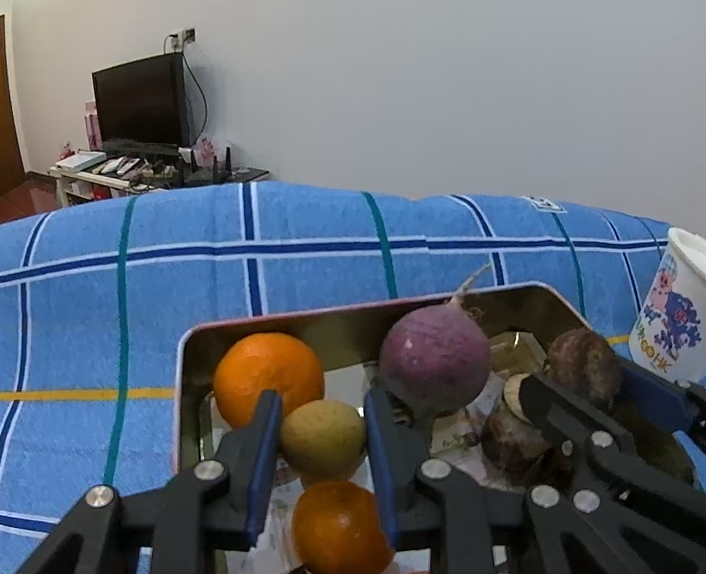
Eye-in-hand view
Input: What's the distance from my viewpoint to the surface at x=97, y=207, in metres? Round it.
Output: 0.20 m
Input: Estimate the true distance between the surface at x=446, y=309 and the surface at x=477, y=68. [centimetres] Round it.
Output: 106 cm
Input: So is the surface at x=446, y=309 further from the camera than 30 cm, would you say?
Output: no
